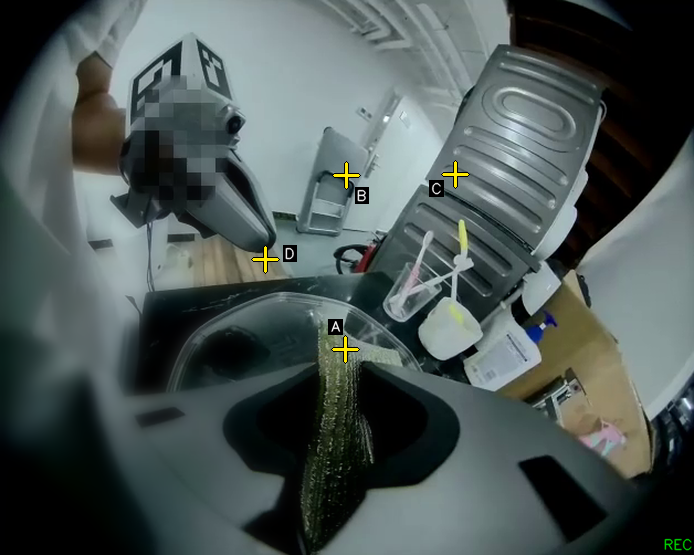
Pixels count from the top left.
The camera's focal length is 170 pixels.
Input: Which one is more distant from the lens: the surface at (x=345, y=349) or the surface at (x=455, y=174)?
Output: the surface at (x=455, y=174)
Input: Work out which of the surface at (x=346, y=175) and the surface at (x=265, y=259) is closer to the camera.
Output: the surface at (x=265, y=259)
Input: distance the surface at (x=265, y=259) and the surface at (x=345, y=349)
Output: 1.47 m
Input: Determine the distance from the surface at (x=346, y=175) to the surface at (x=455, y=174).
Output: 1.50 m
